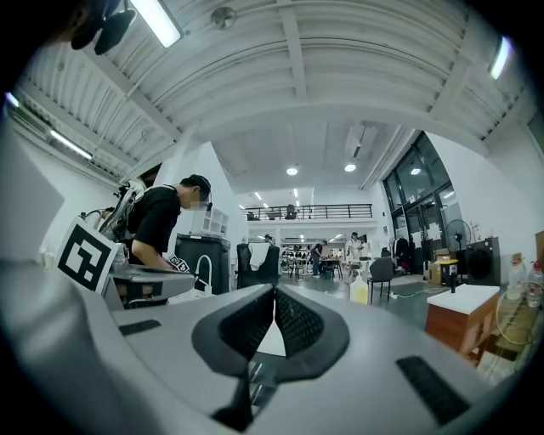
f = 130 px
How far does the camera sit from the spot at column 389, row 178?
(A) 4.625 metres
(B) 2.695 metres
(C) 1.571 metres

(A)

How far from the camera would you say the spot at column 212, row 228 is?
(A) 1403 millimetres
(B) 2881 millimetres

(B)

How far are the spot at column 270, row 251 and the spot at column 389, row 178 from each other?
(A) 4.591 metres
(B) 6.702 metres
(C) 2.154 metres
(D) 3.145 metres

(B)

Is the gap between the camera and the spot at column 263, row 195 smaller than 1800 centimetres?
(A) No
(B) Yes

(B)

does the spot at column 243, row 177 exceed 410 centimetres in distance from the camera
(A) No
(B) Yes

(B)

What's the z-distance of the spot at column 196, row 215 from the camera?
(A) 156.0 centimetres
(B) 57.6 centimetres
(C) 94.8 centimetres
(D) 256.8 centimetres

(D)

